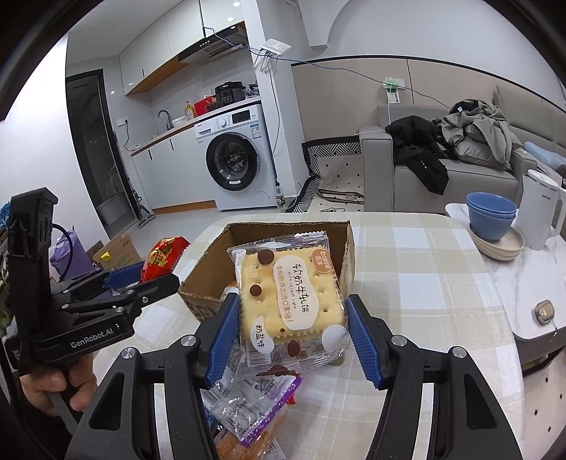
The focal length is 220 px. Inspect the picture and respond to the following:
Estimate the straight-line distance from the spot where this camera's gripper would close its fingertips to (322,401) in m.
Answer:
0.18

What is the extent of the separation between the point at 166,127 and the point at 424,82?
3556 millimetres

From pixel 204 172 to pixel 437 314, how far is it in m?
2.36

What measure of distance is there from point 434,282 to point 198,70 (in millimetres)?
3276

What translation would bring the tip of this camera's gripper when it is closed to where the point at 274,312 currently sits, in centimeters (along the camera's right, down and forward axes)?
(-1.1, -0.2, -2.3)

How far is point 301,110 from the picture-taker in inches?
86.09

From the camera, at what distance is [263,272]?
0.12 meters

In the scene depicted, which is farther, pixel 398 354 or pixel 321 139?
pixel 321 139

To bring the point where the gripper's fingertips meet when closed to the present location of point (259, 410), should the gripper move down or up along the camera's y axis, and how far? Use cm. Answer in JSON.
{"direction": "down", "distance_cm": 13.4}

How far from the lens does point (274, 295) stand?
11.3 centimetres

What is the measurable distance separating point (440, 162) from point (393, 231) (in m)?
1.18

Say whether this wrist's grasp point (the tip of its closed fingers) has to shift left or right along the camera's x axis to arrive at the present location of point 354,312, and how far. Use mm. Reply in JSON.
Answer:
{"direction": "right", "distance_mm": 28}

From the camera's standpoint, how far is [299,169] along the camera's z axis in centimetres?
204.4

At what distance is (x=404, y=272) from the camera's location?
1.225ft

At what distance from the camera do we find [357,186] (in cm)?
217.1

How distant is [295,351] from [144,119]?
3.82 meters

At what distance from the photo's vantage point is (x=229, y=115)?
157.7 cm

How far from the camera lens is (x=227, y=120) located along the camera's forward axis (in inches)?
63.08

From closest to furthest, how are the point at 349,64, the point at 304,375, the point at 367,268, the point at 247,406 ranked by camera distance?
the point at 247,406 → the point at 304,375 → the point at 367,268 → the point at 349,64

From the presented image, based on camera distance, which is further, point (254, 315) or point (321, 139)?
point (321, 139)

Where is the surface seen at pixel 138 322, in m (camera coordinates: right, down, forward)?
(-0.341, 0.171, 0.365)

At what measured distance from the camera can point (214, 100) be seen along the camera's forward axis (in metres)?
1.99

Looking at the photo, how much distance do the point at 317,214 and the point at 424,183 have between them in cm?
109.4

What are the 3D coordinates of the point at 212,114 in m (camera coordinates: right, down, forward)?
(-0.752, -1.216, 1.650)

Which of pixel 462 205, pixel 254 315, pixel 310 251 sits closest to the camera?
pixel 254 315

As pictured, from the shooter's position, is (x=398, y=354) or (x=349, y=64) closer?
(x=398, y=354)

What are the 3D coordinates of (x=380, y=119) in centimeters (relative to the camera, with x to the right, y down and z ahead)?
(93.9, -134.3, 191.2)
